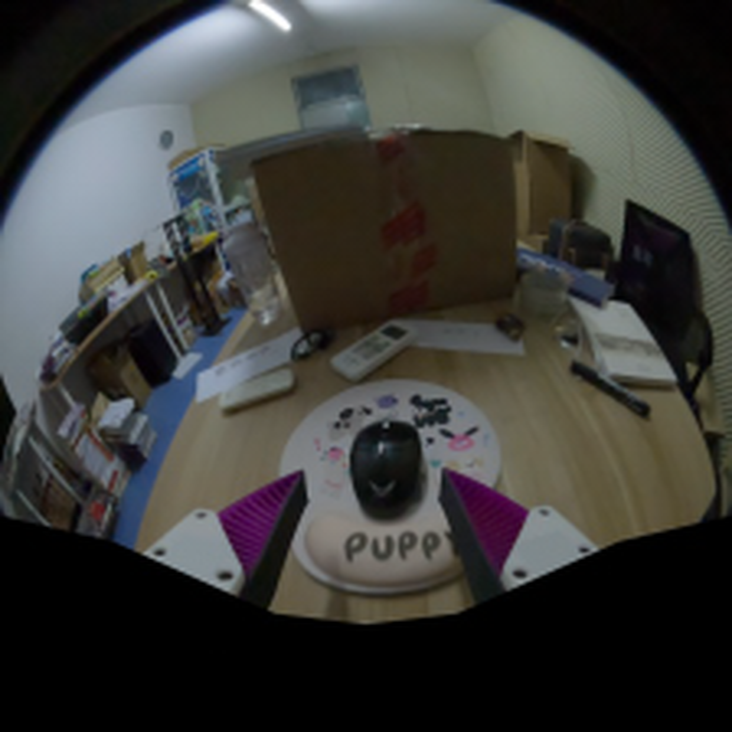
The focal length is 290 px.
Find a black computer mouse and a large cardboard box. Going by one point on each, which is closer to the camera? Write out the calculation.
Black computer mouse: pixel (387, 468), depth ≈ 23.3 cm
Large cardboard box: pixel (364, 230), depth ≈ 39.9 cm
Depths: 23.3 < 39.9
Closer: black computer mouse
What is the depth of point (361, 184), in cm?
35.4
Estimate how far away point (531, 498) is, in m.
0.214
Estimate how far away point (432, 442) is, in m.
0.287
